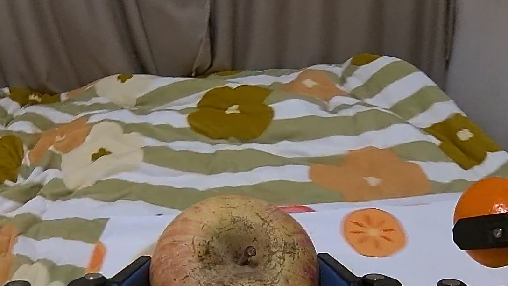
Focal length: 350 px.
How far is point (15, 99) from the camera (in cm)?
116.7
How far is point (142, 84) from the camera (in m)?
1.21
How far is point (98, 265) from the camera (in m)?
0.39
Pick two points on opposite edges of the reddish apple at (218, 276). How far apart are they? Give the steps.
Physical span ~ 6.3 cm
Opposite edges: (150, 276), (317, 276)
Apparent span = 317 - 150 = 167 px
